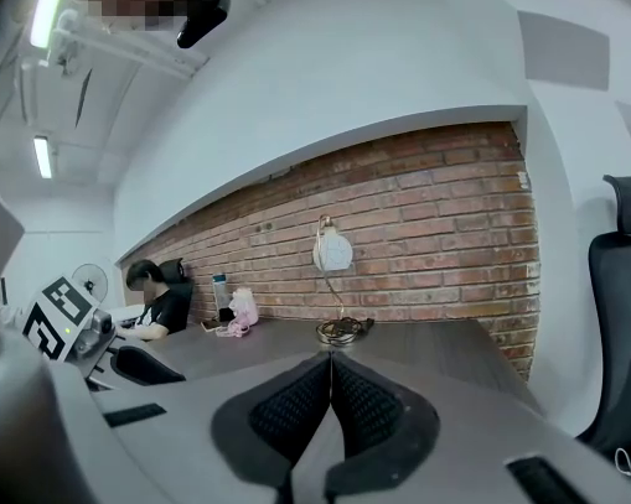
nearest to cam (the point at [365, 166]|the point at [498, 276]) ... the point at [498, 276]
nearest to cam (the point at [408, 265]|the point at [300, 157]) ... the point at [408, 265]
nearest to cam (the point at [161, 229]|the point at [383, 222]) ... the point at [383, 222]
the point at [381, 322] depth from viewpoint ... 0.617 m
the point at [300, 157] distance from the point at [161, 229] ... 1.419 m
